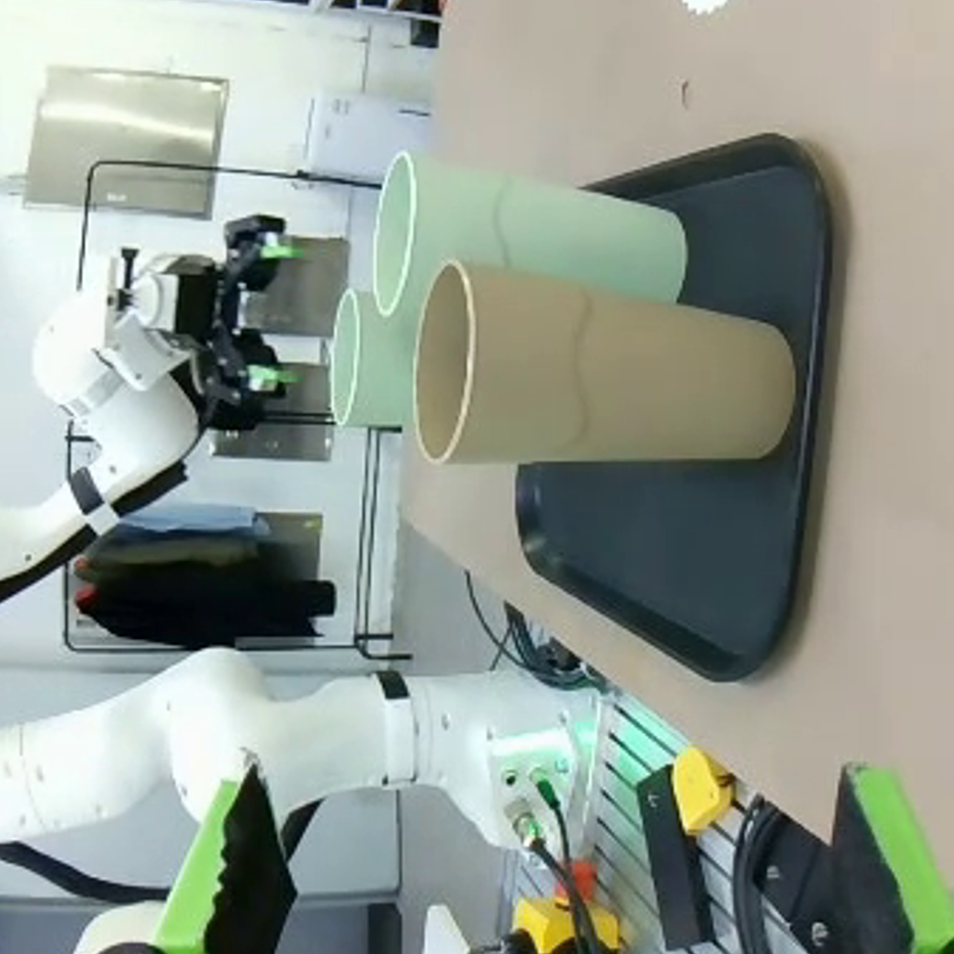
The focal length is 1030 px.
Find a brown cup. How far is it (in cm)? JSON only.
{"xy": [601, 400], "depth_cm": 41.3}
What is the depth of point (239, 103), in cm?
397.1
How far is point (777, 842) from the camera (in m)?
0.675
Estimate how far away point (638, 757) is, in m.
0.883
